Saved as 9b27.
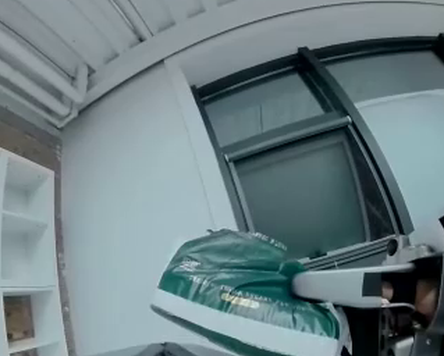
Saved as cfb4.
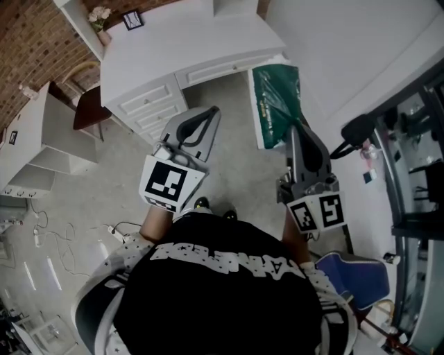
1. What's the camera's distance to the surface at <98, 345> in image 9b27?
0.788 m.
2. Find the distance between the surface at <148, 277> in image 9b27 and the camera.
0.919 m.
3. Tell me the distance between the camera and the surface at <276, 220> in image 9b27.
1.318 m.
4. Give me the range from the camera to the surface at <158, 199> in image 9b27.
1.085 m.
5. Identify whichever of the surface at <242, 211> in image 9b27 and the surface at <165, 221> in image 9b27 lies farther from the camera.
The surface at <242, 211> in image 9b27.
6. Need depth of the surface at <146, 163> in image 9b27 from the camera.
1.195 m.
